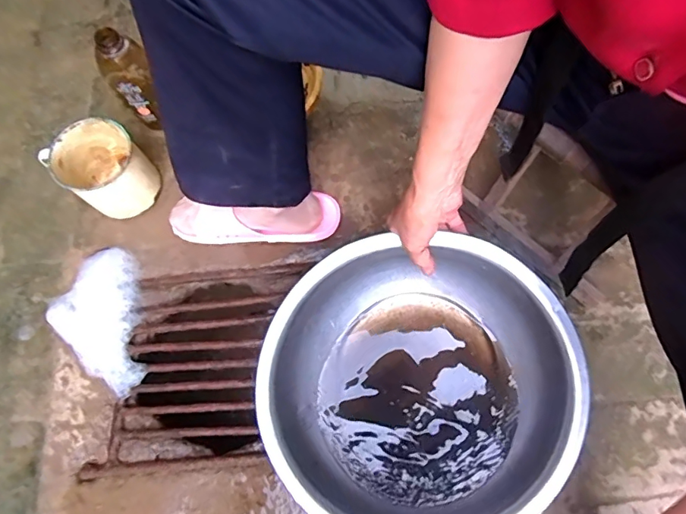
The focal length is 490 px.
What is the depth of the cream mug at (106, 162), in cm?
73.4
